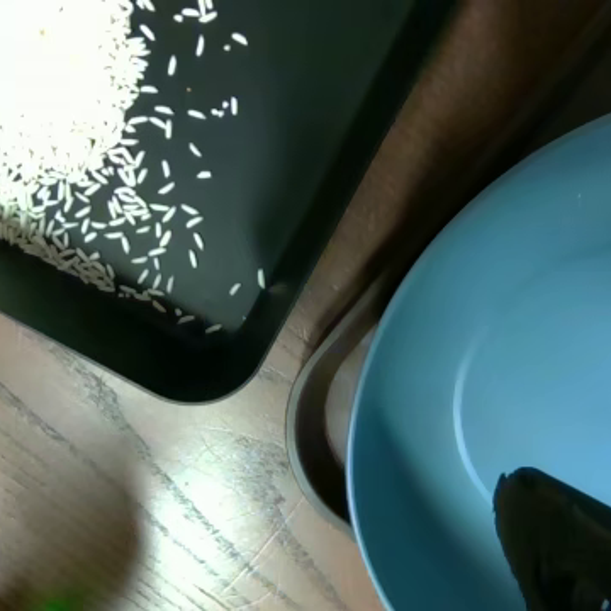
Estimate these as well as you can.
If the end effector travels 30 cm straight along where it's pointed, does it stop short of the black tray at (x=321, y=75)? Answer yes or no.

No

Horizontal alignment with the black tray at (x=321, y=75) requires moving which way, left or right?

Right

